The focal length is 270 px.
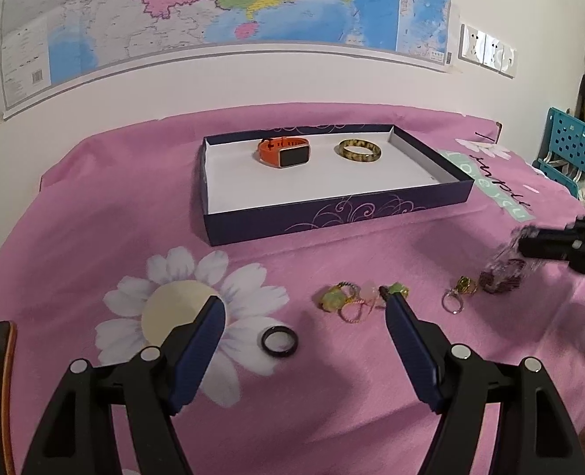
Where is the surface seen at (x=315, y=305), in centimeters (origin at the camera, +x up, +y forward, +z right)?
(-4.6, 18.0, 1.5)

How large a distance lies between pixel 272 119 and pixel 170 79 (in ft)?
0.614

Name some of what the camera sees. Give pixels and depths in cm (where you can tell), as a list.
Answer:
- green-stone ring [465,285]
- orange smartwatch [283,153]: 31.1 cm
- plain black ring [279,341]
- mottled gold bangle [359,150]

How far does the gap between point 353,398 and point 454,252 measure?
16.5cm

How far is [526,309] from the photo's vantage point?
0.162m

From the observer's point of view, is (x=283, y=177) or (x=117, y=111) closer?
(x=283, y=177)

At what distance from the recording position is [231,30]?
0.325 metres

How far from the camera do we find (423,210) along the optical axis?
26.6cm

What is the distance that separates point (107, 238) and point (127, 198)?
74 millimetres

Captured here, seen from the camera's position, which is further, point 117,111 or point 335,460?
point 117,111

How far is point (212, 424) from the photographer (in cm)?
11.5

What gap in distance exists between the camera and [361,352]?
0.499 ft

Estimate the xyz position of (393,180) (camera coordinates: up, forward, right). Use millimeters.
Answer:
(70, 314, 124)

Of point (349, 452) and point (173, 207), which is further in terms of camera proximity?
point (173, 207)

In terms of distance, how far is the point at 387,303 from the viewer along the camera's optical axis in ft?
0.374

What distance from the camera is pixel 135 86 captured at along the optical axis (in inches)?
13.27

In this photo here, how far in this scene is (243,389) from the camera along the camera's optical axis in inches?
5.23

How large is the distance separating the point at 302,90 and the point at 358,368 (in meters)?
0.433
